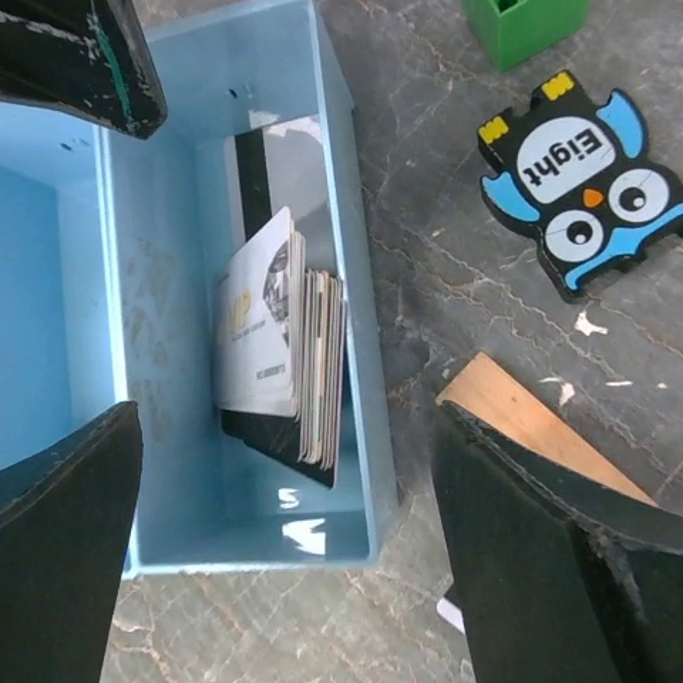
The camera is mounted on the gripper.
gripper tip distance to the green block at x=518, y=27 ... 155 mm.
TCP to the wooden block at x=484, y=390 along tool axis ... 40 mm.
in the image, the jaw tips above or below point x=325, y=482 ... Above.
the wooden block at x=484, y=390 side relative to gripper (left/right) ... Right.
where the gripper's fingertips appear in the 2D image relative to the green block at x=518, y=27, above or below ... Below.
